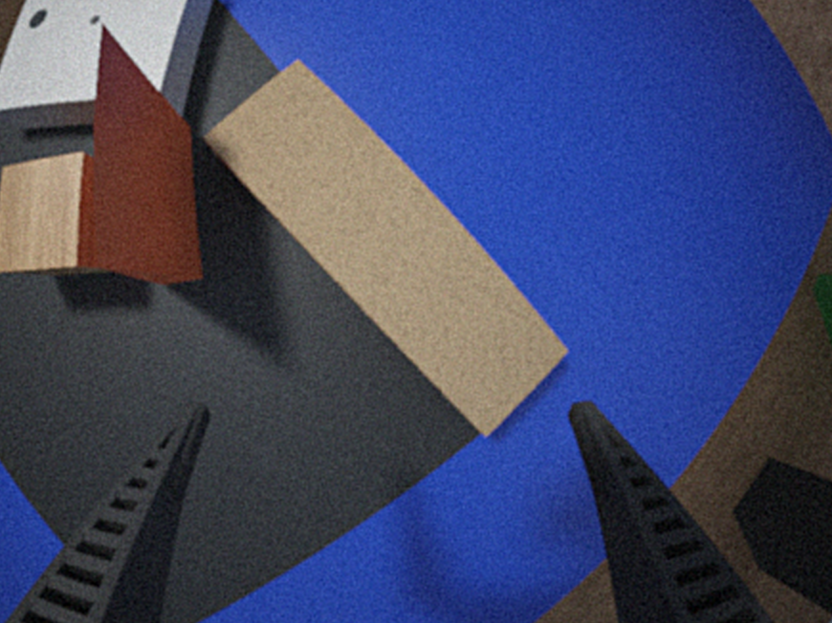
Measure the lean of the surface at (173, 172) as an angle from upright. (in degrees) 0°
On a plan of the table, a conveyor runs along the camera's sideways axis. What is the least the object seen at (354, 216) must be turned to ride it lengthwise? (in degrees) 47°
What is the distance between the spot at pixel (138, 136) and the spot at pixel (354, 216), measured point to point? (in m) 0.11 metres
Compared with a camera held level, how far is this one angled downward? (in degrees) 79°
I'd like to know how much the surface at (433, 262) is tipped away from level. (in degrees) 0°
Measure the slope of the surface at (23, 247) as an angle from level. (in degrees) 0°
